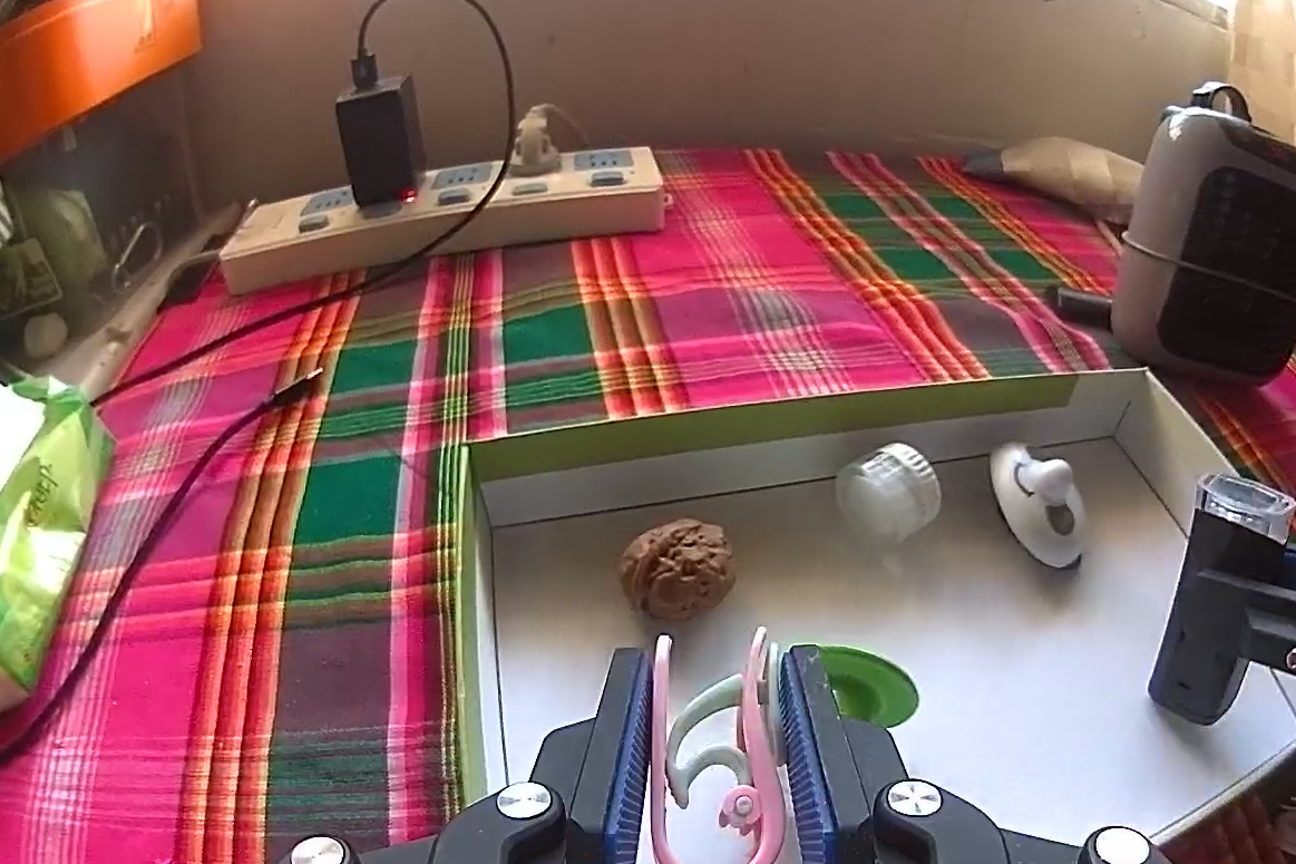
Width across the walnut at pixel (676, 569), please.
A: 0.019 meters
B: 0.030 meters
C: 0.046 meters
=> B
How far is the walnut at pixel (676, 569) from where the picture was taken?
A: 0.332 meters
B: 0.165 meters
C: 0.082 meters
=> B
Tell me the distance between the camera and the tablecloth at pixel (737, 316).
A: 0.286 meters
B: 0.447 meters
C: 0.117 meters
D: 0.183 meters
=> A
